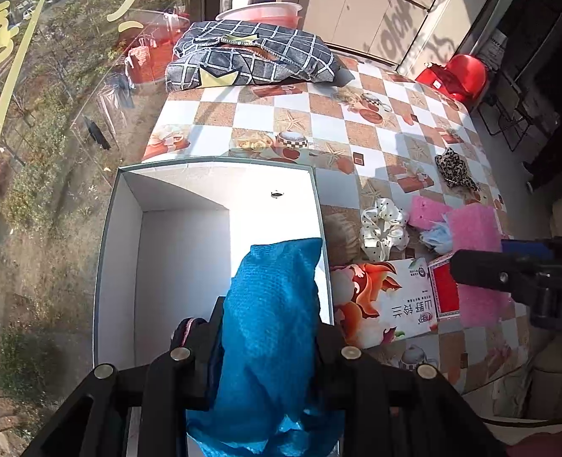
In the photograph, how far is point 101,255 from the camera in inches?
7.27

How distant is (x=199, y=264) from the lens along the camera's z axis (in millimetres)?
295

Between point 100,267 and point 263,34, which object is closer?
point 100,267

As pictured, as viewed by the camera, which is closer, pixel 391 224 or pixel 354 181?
pixel 391 224

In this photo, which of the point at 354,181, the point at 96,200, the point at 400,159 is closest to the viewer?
the point at 354,181

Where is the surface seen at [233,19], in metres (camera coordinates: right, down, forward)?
(-0.174, -0.854, 0.784)

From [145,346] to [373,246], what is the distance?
0.991 ft

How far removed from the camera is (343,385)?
6.6 centimetres

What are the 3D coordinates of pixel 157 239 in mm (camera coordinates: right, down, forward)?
(-153, 12, 296)

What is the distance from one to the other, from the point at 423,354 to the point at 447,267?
14.0cm

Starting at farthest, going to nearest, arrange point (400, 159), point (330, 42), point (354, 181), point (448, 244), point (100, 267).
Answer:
point (330, 42)
point (400, 159)
point (354, 181)
point (448, 244)
point (100, 267)

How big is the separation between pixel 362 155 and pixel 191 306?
0.351 meters

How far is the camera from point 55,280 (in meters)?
0.916

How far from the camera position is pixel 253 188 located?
0.294 m

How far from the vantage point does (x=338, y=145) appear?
41.1cm

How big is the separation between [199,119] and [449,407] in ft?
1.457

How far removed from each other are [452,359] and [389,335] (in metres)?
0.186

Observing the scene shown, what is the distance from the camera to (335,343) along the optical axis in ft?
0.274

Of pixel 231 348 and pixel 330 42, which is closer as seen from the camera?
pixel 231 348

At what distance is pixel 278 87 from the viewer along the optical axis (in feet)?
1.475

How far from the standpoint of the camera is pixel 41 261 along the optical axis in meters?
0.924

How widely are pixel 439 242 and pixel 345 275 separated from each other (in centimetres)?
13.3

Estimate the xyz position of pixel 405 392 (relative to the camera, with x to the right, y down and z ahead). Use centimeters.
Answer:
(3.9, 4.9, 6.1)
